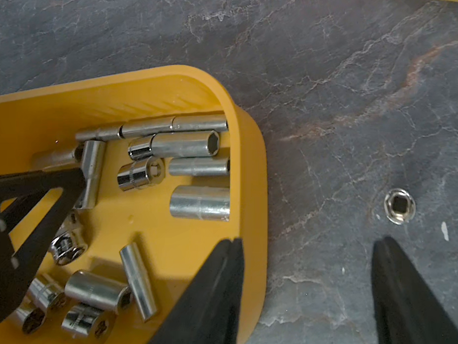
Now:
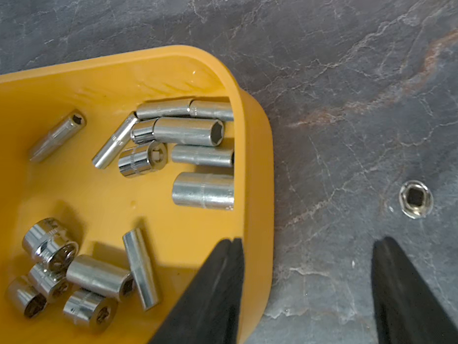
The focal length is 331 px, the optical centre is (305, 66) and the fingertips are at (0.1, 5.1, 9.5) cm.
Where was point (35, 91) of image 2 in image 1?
[34, 110]
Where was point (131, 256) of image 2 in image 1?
[129, 269]
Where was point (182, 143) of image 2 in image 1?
[179, 156]
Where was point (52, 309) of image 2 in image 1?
[51, 324]
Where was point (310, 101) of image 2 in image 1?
[301, 116]
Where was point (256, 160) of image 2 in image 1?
[250, 171]
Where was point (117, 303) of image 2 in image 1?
[115, 316]
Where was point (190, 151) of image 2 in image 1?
[187, 163]
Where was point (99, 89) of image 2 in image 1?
[98, 107]
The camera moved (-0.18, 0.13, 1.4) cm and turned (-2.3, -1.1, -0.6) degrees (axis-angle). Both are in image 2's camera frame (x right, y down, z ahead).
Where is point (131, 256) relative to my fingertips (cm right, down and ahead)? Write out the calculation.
In image 1: (129, 269)
Lens distortion: small
Without the rotation = (129, 269) rotated by (2.3, 1.1, 0.6) degrees = (139, 248)
Disparity in x = 139 - 131 = 8 px, too small to triangulate
Depth by eye ≈ 21.7 cm
Right of the camera ≈ -11.4 cm
Down from the camera ≈ 11.7 cm
From the fingertips = (right, down, depth) - fingertips = (-11.4, 11.7, 21.7) - (0.1, 5.1, 9.5) = (-11.5, 6.6, 12.2) cm
Would the fingertips close on that exact spot? no
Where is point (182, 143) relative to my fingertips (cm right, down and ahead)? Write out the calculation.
In image 1: (179, 156)
Lens distortion: small
Without the rotation = (179, 156) rotated by (2.3, 1.1, 0.6) degrees = (187, 140)
Disparity in x = 187 - 182 = 5 px, too small to triangulate
Depth by eye ≈ 23.0 cm
Right of the camera ≈ -8.5 cm
Down from the camera ≈ 5.0 cm
From the fingertips = (right, down, depth) - fingertips = (-8.5, 5.0, 23.0) - (0.1, 5.1, 9.5) = (-8.6, -0.1, 13.5) cm
Would the fingertips close on that exact spot? no
